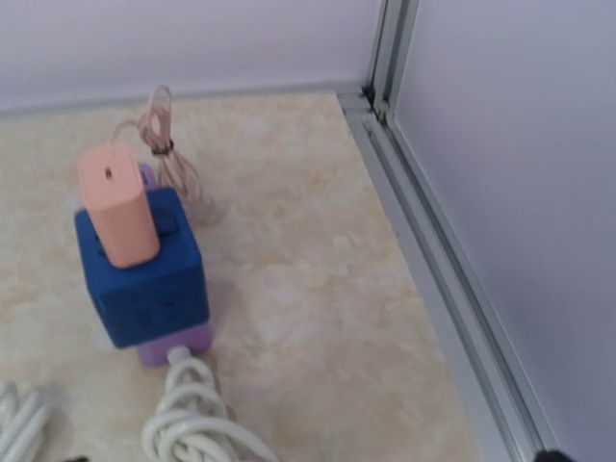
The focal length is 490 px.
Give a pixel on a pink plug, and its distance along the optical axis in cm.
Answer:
(117, 217), 20.8 cm

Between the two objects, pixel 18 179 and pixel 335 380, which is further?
pixel 18 179

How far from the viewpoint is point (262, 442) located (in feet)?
0.80

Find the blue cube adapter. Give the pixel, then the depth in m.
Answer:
[145,274], 0.233 m

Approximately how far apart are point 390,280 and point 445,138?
0.18 meters

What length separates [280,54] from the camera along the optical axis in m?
0.52

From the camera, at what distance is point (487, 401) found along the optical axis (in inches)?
12.11

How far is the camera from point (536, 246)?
33.4cm

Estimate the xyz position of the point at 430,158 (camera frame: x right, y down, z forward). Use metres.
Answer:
(0.129, -0.074, 0.486)

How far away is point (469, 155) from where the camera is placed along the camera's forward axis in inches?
16.34

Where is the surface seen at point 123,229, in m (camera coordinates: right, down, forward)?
(-0.081, -0.001, 0.213)

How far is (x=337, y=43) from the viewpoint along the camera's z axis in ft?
1.71

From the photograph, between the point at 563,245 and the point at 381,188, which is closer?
the point at 563,245

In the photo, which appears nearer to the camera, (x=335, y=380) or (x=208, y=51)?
(x=335, y=380)

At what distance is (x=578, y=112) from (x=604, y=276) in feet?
0.34

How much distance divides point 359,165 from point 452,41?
0.14 meters

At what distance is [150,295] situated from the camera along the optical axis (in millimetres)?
242

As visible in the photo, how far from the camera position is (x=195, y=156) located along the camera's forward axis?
430 millimetres

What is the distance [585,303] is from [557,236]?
50mm
